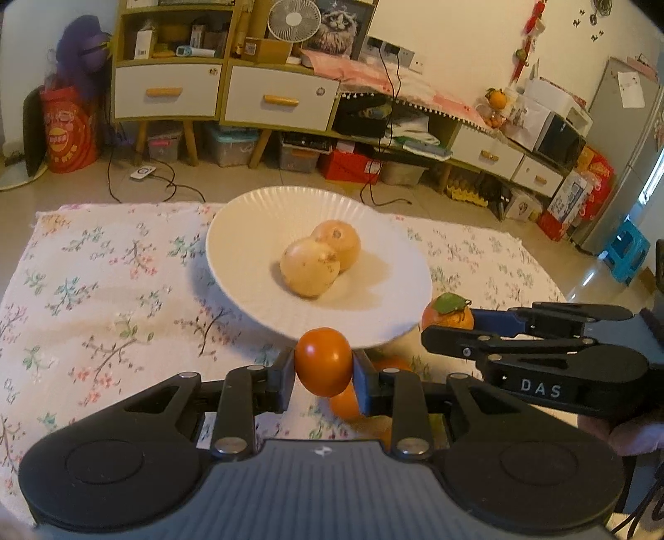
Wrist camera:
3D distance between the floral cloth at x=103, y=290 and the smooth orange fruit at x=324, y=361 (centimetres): 21
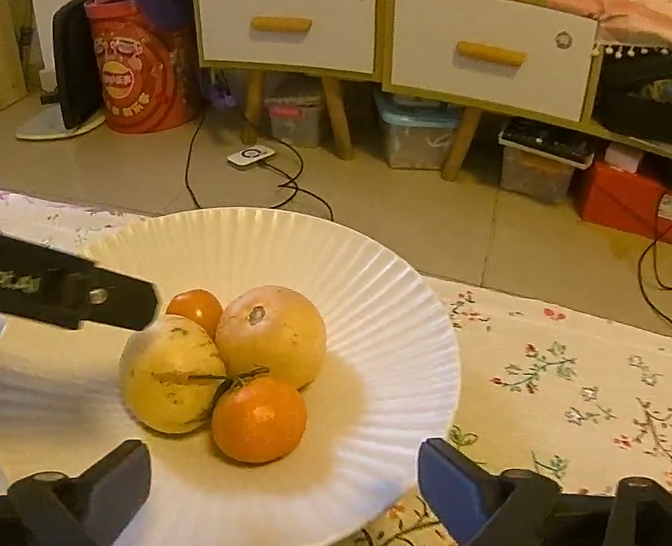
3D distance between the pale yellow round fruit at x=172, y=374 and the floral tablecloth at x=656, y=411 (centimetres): 24
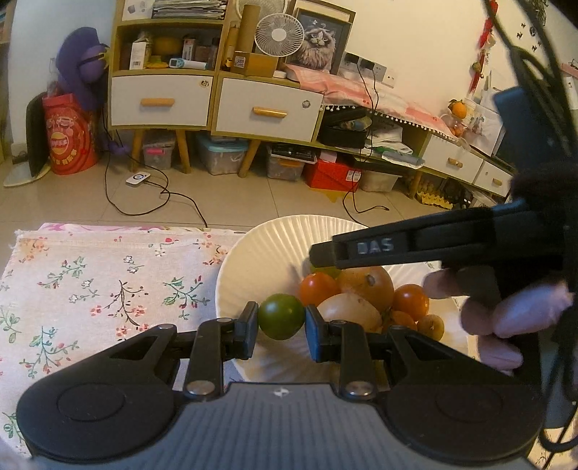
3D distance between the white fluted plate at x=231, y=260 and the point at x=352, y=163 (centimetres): 100
